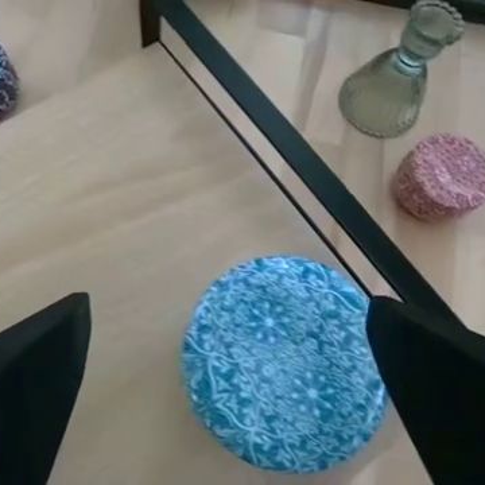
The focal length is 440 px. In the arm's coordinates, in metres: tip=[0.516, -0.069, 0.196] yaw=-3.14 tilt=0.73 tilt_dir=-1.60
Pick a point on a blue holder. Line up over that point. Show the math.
Blue holder: at (283, 363)
Going straight down, the gripper lands at: (227, 333)
Error right in the image ≈ 0.016 m
Error up in the image ≈ -0.008 m
Image right, in the arm's axes = (cos(yaw), sin(yaw)) = (cos(-3.14), sin(-3.14)) = (-1.000, -0.002)
Image up, in the arm's axes = (-sin(yaw), cos(yaw)) = (0.002, -1.000)
Move = error right × image right + error up × image up = 0.016 × (-1.000, -0.002) + (-0.008) × (0.002, -1.000) = (-0.016, 0.008) m
Target = tip + move = (0.516, -0.069) + (-0.016, 0.008) = (0.500, -0.061) m
Length of the move = √((-0.016)² + 0.008²) = 0.018 m
Lined up before moving (within 0.02 m)? 0.018 < 0.02, so yes
